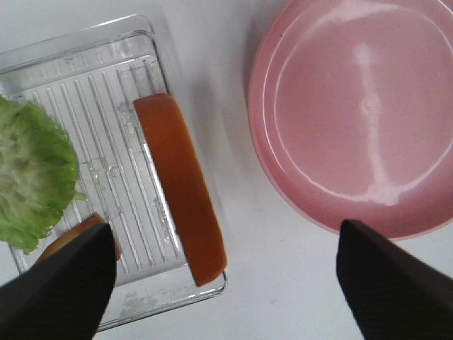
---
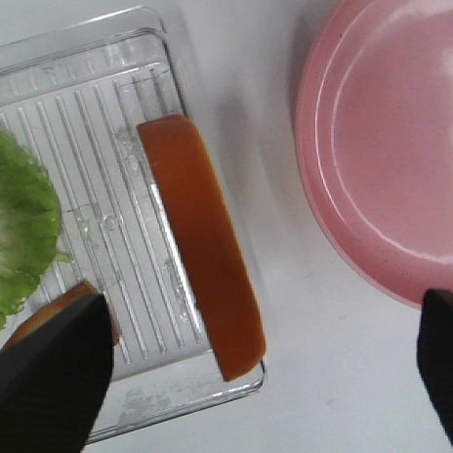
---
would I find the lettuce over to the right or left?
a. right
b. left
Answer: b. left
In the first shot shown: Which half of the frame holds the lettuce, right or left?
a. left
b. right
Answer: a. left
